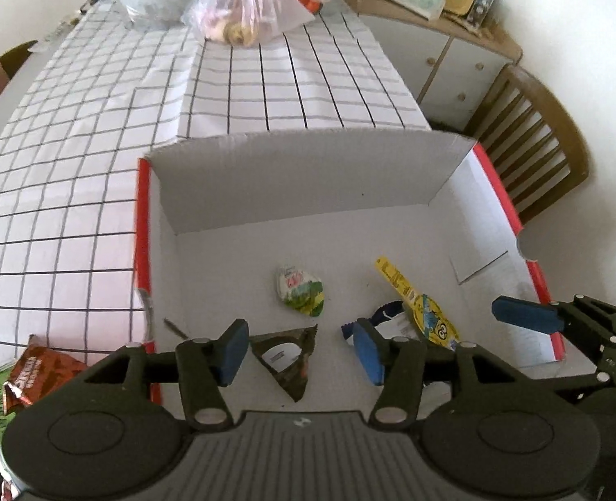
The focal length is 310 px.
How far is the point at (x=449, y=105) from where the picture was taken?
a) 852 mm b) 421 mm
a
Which one is closer up, the point at (x=340, y=381) or the checked tabletop at (x=99, y=142)?
a) the point at (x=340, y=381) b) the checked tabletop at (x=99, y=142)
a
I'd like the distance from the camera to the green-and-white wrapped snack at (x=300, y=292).
a) 950 mm b) 482 mm c) 245 mm
c
Give me the direct distance from the checked tabletop at (x=99, y=142) to the point at (x=553, y=225).
a) 1052 mm b) 2264 mm c) 489 mm d) 4873 mm
a
Which is closer to the camera if you compare the dark triangular snack packet at (x=288, y=358) and the point at (x=351, y=198)?
a) the point at (x=351, y=198) b) the dark triangular snack packet at (x=288, y=358)
b
What distance is the point at (x=553, y=225) from the camera at?
a) 402 mm b) 236 mm c) 684 mm d) 139 mm
c
